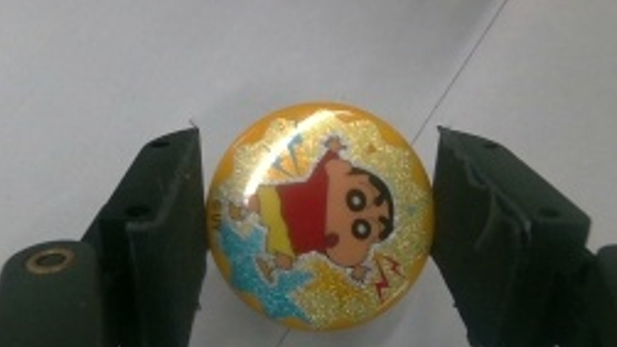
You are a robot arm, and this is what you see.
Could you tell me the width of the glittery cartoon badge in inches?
about 1.6 in
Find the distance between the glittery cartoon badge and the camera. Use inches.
about 3.6 in
